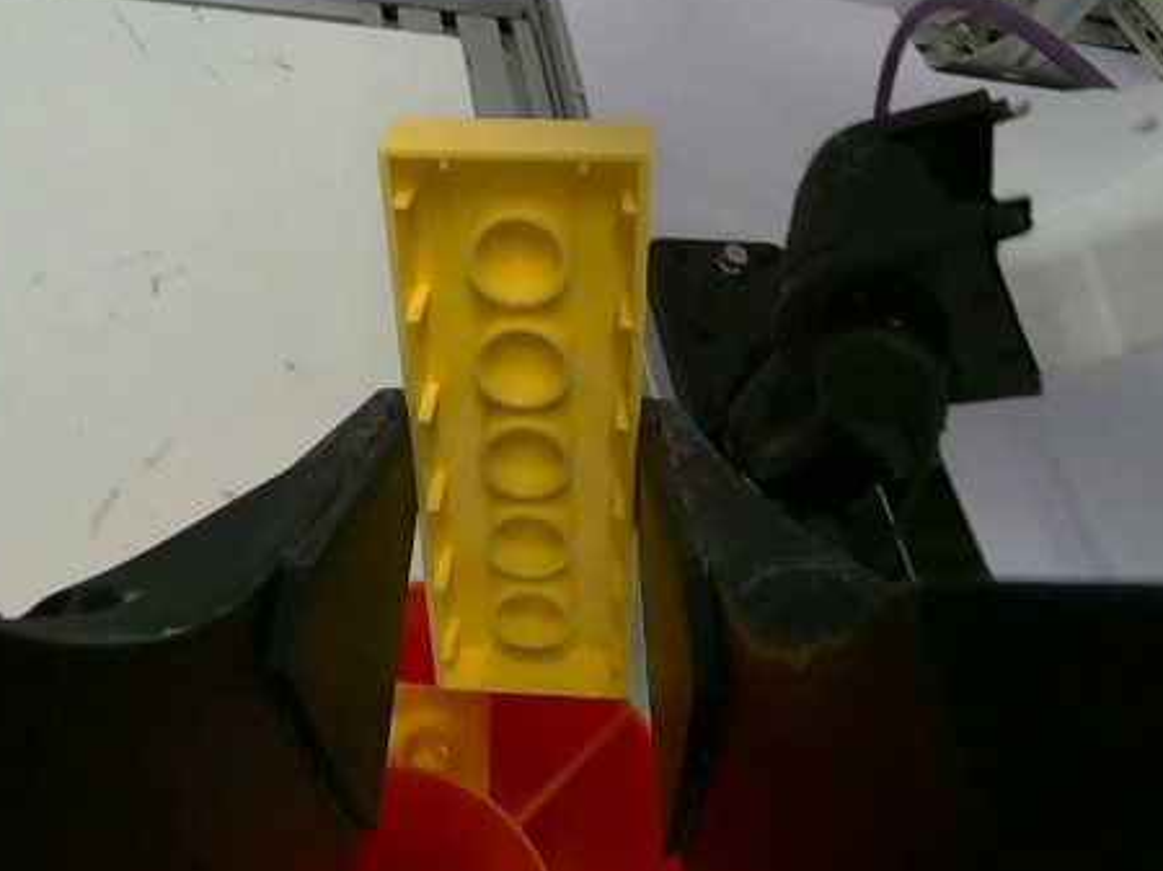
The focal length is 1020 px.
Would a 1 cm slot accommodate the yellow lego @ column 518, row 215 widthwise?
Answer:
No
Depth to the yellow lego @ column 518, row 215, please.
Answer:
The yellow lego @ column 518, row 215 sits about 0.128 m away.
